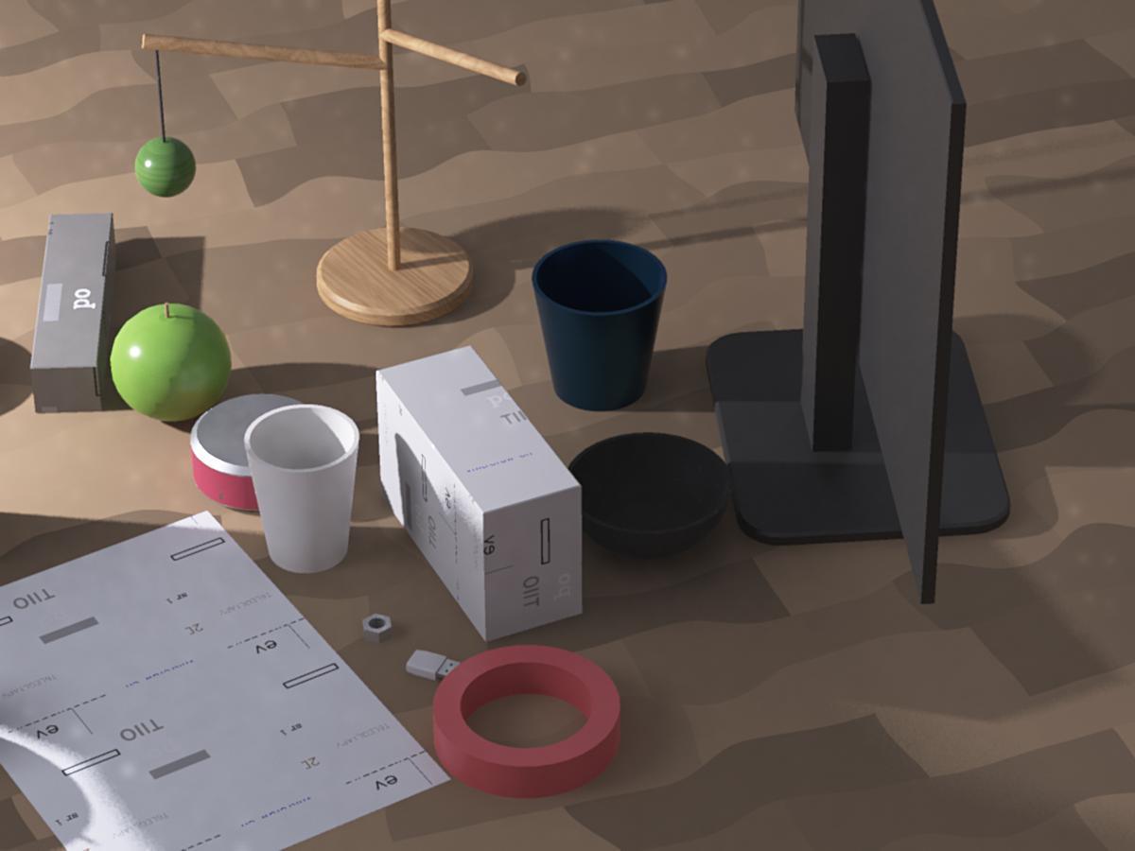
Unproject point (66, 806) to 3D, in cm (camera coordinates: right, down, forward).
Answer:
(-28.2, 21.4, 215.3)

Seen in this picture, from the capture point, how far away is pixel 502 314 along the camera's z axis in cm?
254.5

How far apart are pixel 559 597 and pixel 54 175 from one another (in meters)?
0.613

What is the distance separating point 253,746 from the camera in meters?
2.193

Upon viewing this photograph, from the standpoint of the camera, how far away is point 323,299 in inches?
100.53

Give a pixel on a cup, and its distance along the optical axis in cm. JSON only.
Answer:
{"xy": [599, 320], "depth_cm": 239.8}

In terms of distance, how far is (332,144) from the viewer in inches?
107.03

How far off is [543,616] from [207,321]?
31.8 cm

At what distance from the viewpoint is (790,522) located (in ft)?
7.688

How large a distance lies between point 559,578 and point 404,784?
174mm

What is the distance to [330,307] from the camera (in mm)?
2547

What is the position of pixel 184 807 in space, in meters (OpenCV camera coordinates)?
(-0.215, 0.215, 2.151)

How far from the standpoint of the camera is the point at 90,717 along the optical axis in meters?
2.215

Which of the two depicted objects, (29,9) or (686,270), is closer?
(686,270)

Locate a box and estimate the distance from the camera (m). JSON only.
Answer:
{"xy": [74, 313], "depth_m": 2.485}

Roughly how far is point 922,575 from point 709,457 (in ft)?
0.767

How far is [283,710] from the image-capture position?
2.218 m

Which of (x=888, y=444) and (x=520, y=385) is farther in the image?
(x=520, y=385)

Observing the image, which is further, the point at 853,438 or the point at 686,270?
the point at 686,270
